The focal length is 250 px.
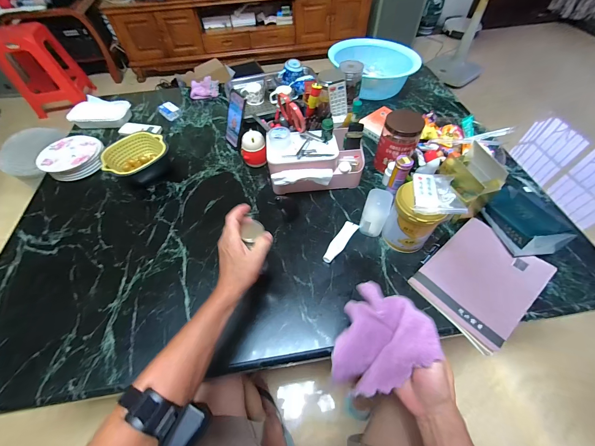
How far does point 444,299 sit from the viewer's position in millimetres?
514

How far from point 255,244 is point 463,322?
42.3cm

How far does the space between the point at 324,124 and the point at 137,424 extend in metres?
0.630

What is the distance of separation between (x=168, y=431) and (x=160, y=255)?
391mm

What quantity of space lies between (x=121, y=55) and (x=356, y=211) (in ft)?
8.083

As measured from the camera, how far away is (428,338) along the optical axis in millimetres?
325

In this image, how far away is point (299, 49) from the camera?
204.5 cm

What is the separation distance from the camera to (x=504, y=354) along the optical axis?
87.4 centimetres

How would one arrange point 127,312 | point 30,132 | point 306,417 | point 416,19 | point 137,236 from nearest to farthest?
point 127,312, point 137,236, point 306,417, point 30,132, point 416,19

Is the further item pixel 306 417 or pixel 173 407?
pixel 306 417

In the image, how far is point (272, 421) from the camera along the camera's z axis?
0.751 m

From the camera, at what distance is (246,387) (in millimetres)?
621

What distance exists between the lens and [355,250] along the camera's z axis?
1.953 ft

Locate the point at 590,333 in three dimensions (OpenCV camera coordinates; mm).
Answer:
(1037, 391, 896)

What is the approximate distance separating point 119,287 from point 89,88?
2.223 meters

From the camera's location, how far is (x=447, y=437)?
312 mm

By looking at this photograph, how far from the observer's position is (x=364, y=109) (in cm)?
91.1

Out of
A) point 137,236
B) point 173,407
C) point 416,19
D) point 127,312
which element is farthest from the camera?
point 416,19

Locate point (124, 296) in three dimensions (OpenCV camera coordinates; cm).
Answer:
(-37.7, 16.1, 55.3)

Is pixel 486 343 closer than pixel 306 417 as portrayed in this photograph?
Yes

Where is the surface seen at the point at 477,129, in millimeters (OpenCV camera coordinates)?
(545, -282, 765)

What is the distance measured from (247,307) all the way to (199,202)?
0.322 meters

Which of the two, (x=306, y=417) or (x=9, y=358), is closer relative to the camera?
(x=9, y=358)
